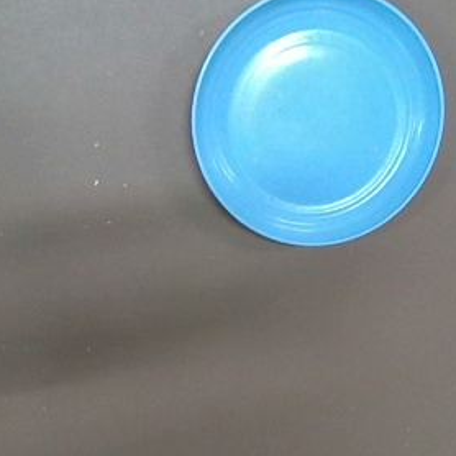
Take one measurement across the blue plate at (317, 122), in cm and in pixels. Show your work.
Actual size ≈ 19.7 cm
Opposite edges: (192, 114), (443, 114)
Size in pixels = 443 - 192 = 251 px
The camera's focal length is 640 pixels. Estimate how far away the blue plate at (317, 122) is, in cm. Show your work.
Distance = focal length * actual size / size in pixels = 640 * 19.7 / 251 = 50.2 cm
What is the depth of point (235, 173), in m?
0.506
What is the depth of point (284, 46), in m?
0.485
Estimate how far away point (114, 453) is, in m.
0.572
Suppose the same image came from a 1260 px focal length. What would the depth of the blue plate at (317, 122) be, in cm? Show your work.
Distance = focal length * actual size / size in pixels = 1260 * 19.7 / 251 = 98.9 cm
